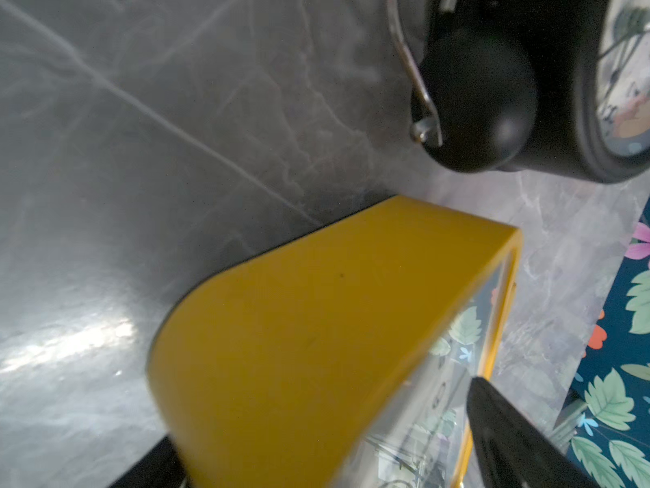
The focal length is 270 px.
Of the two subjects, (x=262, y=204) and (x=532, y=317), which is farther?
(x=532, y=317)

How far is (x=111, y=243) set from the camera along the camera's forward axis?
7.9cm

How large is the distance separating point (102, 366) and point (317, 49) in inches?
4.35

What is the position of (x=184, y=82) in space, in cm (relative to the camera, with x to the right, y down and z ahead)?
(-3.5, -3.8, 7.1)

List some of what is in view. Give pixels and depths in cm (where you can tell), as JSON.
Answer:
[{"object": "yellow alarm clock", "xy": [323, 316]}, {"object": "black twin-bell clock", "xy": [556, 85], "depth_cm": 6.0}]

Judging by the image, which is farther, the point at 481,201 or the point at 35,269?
the point at 481,201

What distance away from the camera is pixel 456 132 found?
6.8 cm

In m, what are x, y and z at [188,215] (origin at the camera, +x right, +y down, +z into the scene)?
(-0.039, -0.008, 0.083)

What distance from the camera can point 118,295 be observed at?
0.09 metres

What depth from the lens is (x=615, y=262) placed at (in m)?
0.21

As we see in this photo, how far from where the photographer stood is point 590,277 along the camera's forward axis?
0.20m

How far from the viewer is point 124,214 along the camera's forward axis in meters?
0.08

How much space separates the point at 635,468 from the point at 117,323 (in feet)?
1.73

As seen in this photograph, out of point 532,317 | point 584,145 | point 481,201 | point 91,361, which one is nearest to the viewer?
point 584,145

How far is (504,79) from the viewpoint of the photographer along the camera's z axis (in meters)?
0.06

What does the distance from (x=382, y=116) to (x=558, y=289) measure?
19.3 cm

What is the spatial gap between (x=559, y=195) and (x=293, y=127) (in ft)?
0.52

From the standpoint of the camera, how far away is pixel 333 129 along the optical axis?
0.290 feet
